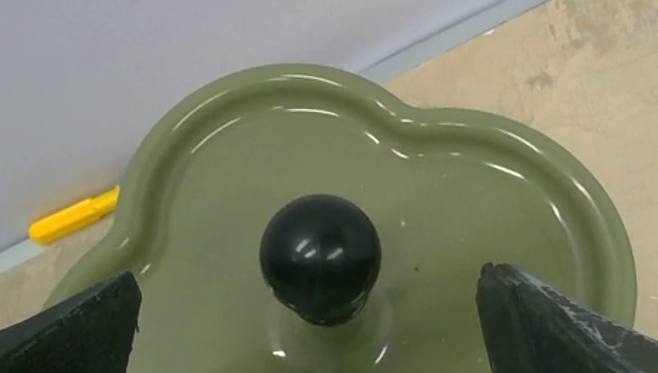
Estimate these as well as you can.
Prompt: Is it more than 21 cm from the camera to the point at (83, 142)? Format: JSON
Response: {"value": true}

Prompt: Which is further into the scene, the yellow clip at (75, 214) or the top tier at (450, 197)? Format: JSON
Response: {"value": "yellow clip"}

Prompt: Straight-line distance, the top tier at (450, 197) to the yellow clip at (75, 214) in centimeters? Format: JSON
Response: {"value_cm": 38}

Prompt: what's the gap in depth from the black knob at (320, 254) to the point at (410, 277)
Use centimeters. Format: JSON
Response: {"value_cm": 7}

